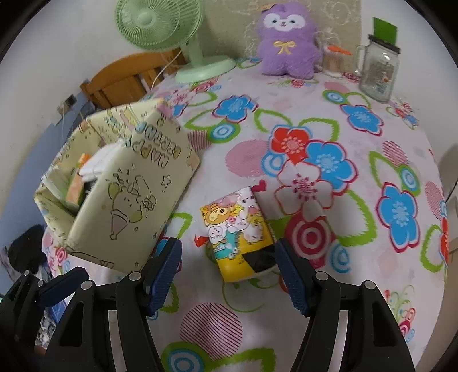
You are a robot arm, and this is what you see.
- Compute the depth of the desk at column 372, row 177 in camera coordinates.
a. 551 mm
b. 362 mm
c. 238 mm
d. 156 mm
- d
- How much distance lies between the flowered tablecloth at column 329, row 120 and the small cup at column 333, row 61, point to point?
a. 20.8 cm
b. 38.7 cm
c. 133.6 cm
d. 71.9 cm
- a
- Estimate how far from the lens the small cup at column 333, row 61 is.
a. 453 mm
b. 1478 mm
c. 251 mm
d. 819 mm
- c
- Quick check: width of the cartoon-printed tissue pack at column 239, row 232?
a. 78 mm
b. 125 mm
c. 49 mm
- c
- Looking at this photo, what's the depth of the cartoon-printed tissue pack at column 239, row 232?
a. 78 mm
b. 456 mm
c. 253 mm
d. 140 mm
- d
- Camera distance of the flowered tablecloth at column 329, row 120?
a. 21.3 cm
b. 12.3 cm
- a
